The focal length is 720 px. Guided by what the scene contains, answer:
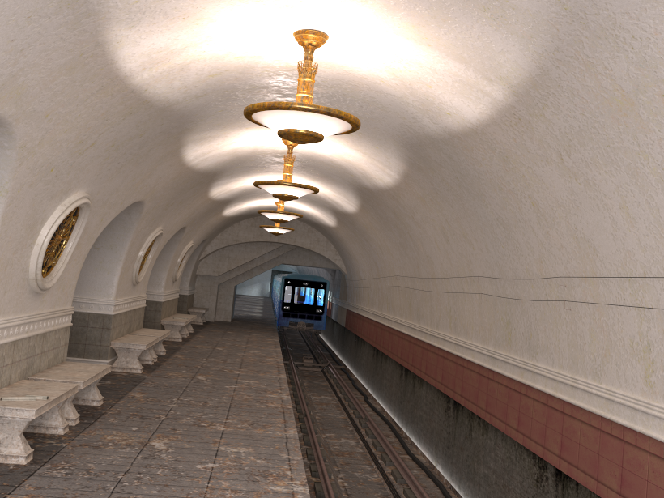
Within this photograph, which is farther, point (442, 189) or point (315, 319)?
point (315, 319)

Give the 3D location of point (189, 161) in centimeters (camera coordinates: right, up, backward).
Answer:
(-218, 134, -1095)

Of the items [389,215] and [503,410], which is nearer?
[503,410]

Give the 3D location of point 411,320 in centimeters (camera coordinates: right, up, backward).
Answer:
(162, -145, -1463)

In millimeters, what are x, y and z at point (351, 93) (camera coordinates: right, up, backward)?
(217, 1698, -7798)

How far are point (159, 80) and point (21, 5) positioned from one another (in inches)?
100

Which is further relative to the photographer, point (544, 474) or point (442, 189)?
point (442, 189)

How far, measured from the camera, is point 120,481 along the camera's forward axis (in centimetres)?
633

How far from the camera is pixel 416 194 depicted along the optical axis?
10630 millimetres

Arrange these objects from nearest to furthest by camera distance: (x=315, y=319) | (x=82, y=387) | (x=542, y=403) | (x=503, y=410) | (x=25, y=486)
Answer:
(x=25, y=486)
(x=542, y=403)
(x=82, y=387)
(x=503, y=410)
(x=315, y=319)

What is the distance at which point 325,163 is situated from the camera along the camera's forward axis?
41.1ft

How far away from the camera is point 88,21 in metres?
4.84

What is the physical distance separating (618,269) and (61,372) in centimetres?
645

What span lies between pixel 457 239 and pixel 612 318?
163 inches

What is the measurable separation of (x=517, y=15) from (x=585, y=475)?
417 cm

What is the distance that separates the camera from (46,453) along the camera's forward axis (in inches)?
276

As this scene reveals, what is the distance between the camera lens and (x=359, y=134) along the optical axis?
9.51 metres

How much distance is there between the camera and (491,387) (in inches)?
367

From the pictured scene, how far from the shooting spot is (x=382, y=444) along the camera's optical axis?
1298 centimetres

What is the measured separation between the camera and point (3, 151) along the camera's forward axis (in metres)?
5.83

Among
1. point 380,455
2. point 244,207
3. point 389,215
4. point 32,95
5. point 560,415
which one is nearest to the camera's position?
point 32,95

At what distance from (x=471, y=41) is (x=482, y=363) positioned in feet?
18.0

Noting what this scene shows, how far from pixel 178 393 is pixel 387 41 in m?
6.94
